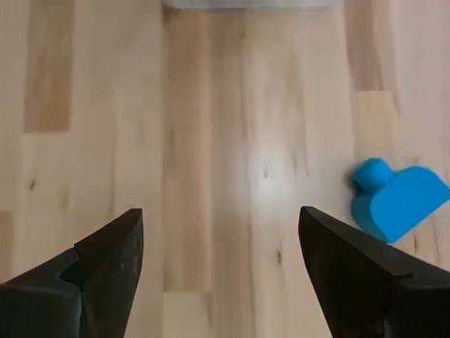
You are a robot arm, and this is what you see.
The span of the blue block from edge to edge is 6.7 centimeters.
